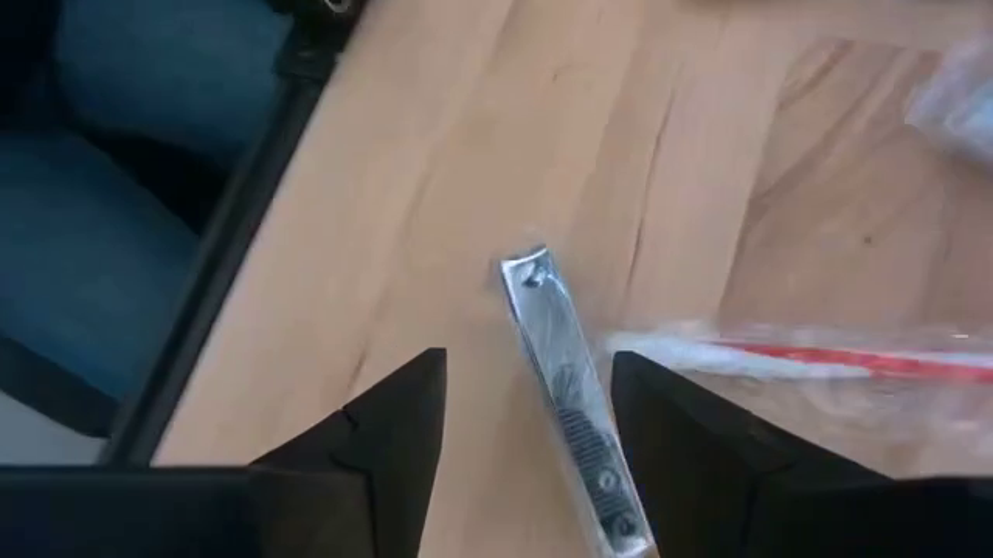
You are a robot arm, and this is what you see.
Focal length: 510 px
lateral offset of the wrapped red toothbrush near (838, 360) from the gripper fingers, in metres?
Approximately 0.076 m right.
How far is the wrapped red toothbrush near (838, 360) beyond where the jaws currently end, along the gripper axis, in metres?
It's 0.015 m.
